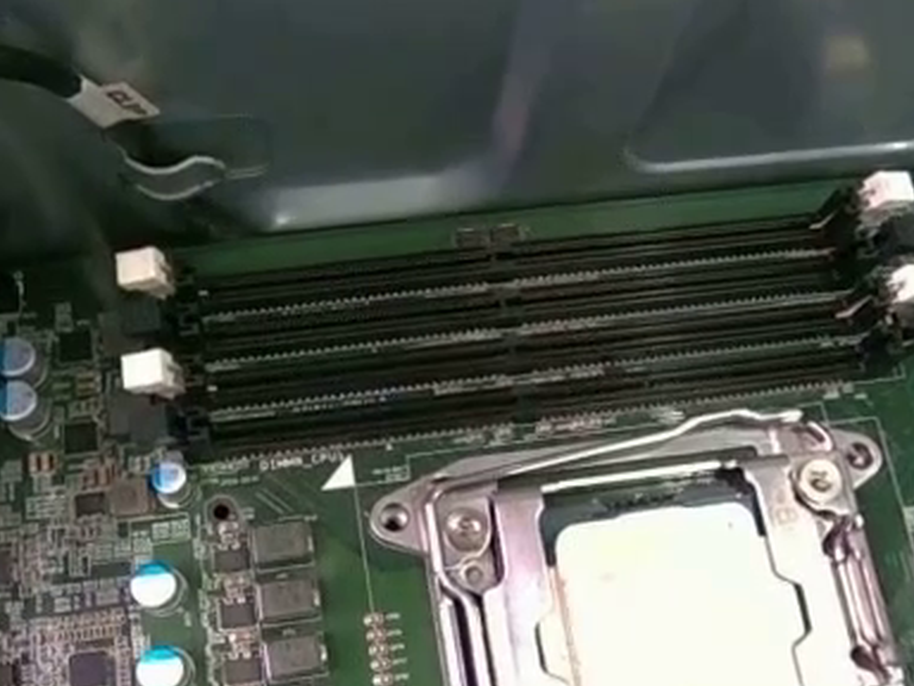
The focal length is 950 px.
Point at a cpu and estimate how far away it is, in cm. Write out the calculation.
Location: (686, 630)
Endpoints: (568, 643), (802, 615)
Span in pixels = √((802 - 568)² + (643 - 615)²) = 236 px
True span ≈ 4.4 cm
Distance from the camera = focal length · true span / span in pixels = 950 · 4.4 / 236 = 17.7 cm
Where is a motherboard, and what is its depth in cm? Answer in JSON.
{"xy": [5, 601], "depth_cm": 17.2}
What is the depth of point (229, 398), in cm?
18.2
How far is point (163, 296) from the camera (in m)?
0.178
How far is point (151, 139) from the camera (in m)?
0.165
